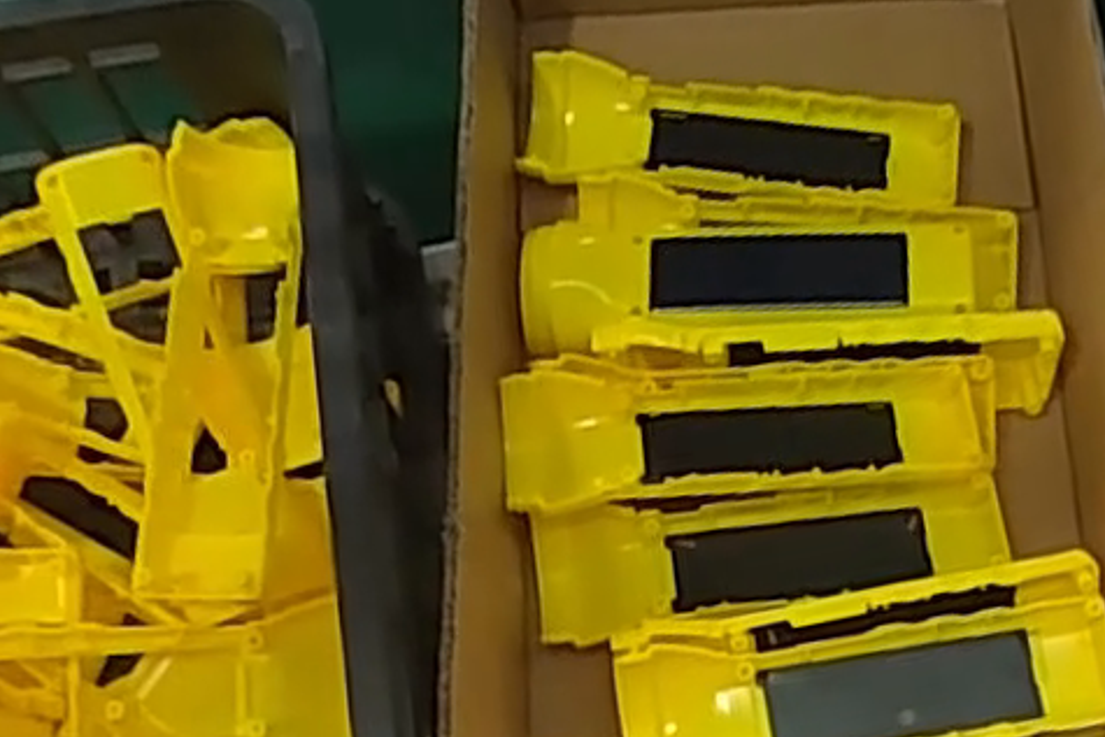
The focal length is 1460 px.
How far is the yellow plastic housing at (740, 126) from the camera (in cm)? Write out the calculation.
Edge pixels: (529, 115), (959, 143)
Physical span ≈ 16.8 cm
Apparent span = √((959 − 529)² + (143 − 115)²) = 431 px
Depth = focal length × physical span / apparent span = 1460 × 16.8 / 431 = 56.9 cm
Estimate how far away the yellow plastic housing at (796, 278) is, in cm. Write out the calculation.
Edge pixels: (518, 293), (1017, 239)
Physical span ≈ 18.6 cm
Apparent span = √((1017 − 518)² + (293 − 239)²) = 502 px
Depth = focal length × physical span / apparent span = 1460 × 18.6 / 502 = 54.1 cm
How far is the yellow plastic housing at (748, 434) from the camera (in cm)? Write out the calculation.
Edge pixels: (502, 441), (994, 413)
Physical span ≈ 17.5 cm
Apparent span = √((994 − 502)² + (441 − 413)²) = 493 px
Depth = focal length × physical span / apparent span = 1460 × 17.5 / 493 = 51.8 cm
